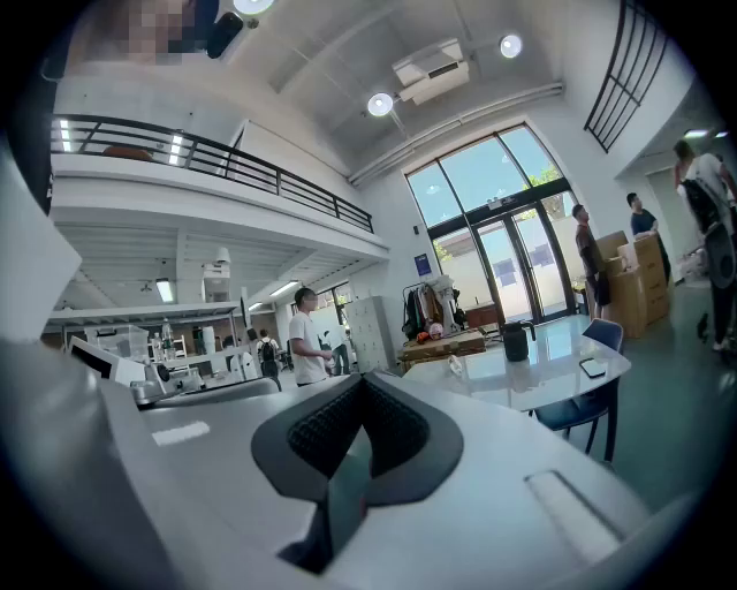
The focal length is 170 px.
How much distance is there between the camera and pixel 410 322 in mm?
3344

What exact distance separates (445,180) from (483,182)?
2.798 feet

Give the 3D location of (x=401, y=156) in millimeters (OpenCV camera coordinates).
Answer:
(812, -3098, 3421)

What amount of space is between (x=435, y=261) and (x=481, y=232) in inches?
45.60

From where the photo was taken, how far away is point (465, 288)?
10.992 ft

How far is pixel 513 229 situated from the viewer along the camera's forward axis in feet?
9.10

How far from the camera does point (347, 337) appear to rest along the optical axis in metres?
4.34

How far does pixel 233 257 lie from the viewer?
7.837ft

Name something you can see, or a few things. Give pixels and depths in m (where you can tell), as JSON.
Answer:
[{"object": "jug", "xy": [515, 341], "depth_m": 0.707}, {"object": "table", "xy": [541, 346]}]

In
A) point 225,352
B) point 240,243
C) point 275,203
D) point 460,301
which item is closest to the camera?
point 225,352

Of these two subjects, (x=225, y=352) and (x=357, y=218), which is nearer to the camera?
(x=225, y=352)

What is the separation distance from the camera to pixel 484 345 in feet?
6.64

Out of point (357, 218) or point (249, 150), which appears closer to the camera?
point (249, 150)

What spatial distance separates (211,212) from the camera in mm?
1197

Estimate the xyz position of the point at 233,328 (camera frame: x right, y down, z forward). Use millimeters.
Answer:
(-1454, 424, 1625)

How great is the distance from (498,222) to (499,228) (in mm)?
119

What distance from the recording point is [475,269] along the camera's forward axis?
127.76 inches

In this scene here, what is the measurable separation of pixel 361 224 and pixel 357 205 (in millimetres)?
628
